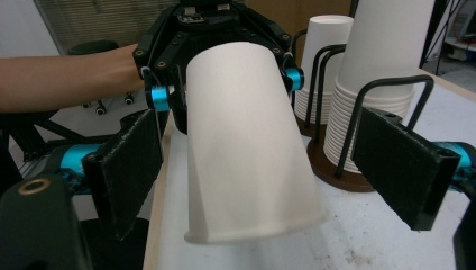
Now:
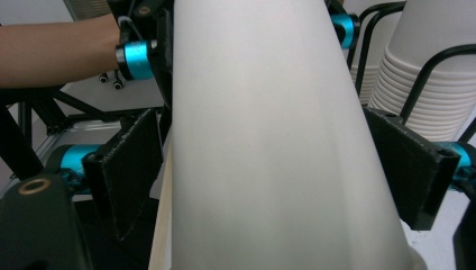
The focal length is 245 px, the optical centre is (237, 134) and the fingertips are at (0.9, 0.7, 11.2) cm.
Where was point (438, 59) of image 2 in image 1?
[367, 88]
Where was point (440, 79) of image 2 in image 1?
[371, 102]
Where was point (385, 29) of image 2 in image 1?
[334, 65]
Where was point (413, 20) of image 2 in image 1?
[350, 60]
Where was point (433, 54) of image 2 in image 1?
[364, 84]
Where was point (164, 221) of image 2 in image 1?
[156, 227]
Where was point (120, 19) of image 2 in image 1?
[143, 68]
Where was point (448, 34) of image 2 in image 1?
[373, 70]
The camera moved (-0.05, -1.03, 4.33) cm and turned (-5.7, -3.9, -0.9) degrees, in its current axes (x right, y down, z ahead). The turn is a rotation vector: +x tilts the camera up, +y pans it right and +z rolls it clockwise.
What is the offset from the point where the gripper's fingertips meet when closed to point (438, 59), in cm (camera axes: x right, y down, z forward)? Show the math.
In image 1: (367, 88)
Lens distortion: small
Corrected for the turn = (367, 88) rotated by (5.7, 3.9, 0.9) degrees = (394, 62)
Parallax in x = 394 - 438 = -44 px
Pixels from centre = 394 - 237 = 157 px
Depth = (focal length * move right - pixels from centre * move ahead) / parallax = (245 * (-0.05) - 157 * 4.33) / (-44) = (-12.25 - 679.81) / (-44) = -692.06 / (-44) = 15.7 cm
Right of the camera: about 13.0 cm
Down from the camera: about -4.9 cm
From the fingertips = (right, down, depth) - fingertips = (13.0, -4.9, 15.7) - (0.9, 0.7, 11.2) = (12.1, -5.6, 4.5) cm
Between the fingers? no
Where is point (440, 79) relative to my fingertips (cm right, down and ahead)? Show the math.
In image 1: (371, 102)
Lens distortion: small
Corrected for the turn = (371, 102) rotated by (5.7, 3.9, 0.9) degrees = (397, 77)
Parallax in x = 397 - 440 = -43 px
Pixels from centre = 397 - 237 = 160 px
Depth = (focal length * move right - pixels from centre * move ahead) / parallax = (245 * (-0.05) - 160 * 4.33) / (-43) = (-12.25 - 692.8) / (-43) = -705.05 / (-43) = 16.4 cm
Right of the camera = (x - centre x) * depth / focal length = (440 - 237) * 16.4 / 245 = 13.6 cm
Down from the camera = (y - centre y) * depth / focal length = (79 - 134) * 16.4 / 245 = -3.7 cm
From the fingertips = (right, down, depth) - fingertips = (13.6, -3.7, 16.4) - (0.9, 0.7, 11.2) = (12.7, -4.4, 5.2) cm
Between the fingers? no
